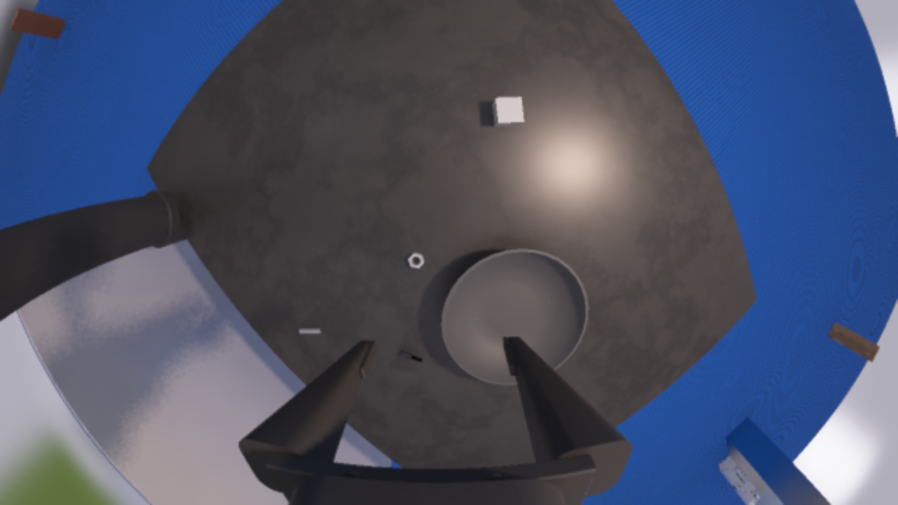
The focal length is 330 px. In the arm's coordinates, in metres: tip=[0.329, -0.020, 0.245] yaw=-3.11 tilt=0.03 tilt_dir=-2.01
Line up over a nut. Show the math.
Nut: pixel (413, 263)
Where the gripper would land: (445, 244)
Offset right in the image: about -0.039 m
Offset up in the image: about -0.020 m
Image right, in the arm's axes = (cos(yaw), sin(yaw)) = (cos(-3.11), sin(-3.11)) = (-1.000, -0.032)
Image up, in the arm's axes = (-sin(yaw), cos(yaw)) = (0.032, -1.000)
Move = offset right * image right + offset up * image up = -0.039 * (-1.000, -0.032) + (-0.020) * (0.032, -1.000) = (0.038, 0.021) m
New position = tip + move = (0.329, -0.020) + (0.038, 0.021) = (0.367, 0.001) m
Length of the move = sqrt(0.038^2 + 0.021^2) = 0.043 m
Lined up to begin with (within 0.02 m)? 0.043 >= 0.02, so no
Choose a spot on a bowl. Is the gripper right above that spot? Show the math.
Bowl: pixel (514, 307)
Where the gripper would land: (445, 244)
Offset right in the image: about 0.080 m
Offset up in the image: about -0.083 m
Image right, in the arm's axes = (cos(yaw), sin(yaw)) = (cos(-3.11), sin(-3.11)) = (-1.000, -0.032)
Image up, in the arm's axes = (-sin(yaw), cos(yaw)) = (0.032, -1.000)
Move = offset right * image right + offset up * image up = 0.080 * (-1.000, -0.032) + (-0.083) * (0.032, -1.000) = (-0.083, 0.080) m
New position = tip + move = (0.329, -0.020) + (-0.083, 0.080) = (0.246, 0.060) m
Length of the move = sqrt((-0.083)^2 + 0.080^2) = 0.115 m
Lined up (within 0.02 m)? 0.115 >= 0.02, so no
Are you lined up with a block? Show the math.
Block: pixel (508, 111)
Where the gripper would land: (445, 244)
Offset right in the image: about 0.073 m
Offset up in the image: about 0.146 m
Image right, in the arm's axes = (cos(yaw), sin(yaw)) = (cos(-3.11), sin(-3.11)) = (-1.000, -0.032)
Image up, in the arm's axes = (-sin(yaw), cos(yaw)) = (0.032, -1.000)
Move = offset right * image right + offset up * image up = 0.073 * (-1.000, -0.032) + 0.146 * (0.032, -1.000) = (-0.068, -0.148) m
New position = tip + move = (0.329, -0.020) + (-0.068, -0.148) = (0.261, -0.168) m
Length of the move = sqrt((-0.068)^2 + (-0.148)^2) = 0.163 m
Lined up (within 0.02 m)? 0.163 >= 0.02, so no
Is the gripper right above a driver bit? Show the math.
Driver bit: pixel (310, 330)
Where the gripper would land: (445, 244)
Offset right in the image: about -0.183 m
Offset up in the image: about -0.106 m
Image right, in the arm's axes = (cos(yaw), sin(yaw)) = (cos(-3.11), sin(-3.11)) = (-1.000, -0.032)
Image up, in the arm's axes = (-sin(yaw), cos(yaw)) = (0.032, -1.000)
Move = offset right * image right + offset up * image up = -0.183 * (-1.000, -0.032) + (-0.106) * (0.032, -1.000) = (0.180, 0.112) m
New position = tip + move = (0.329, -0.020) + (0.180, 0.112) = (0.509, 0.092) m
Length of the move = sqrt(0.180^2 + 0.112^2) = 0.212 m
Lined up (within 0.02 m)? 0.212 >= 0.02, so no
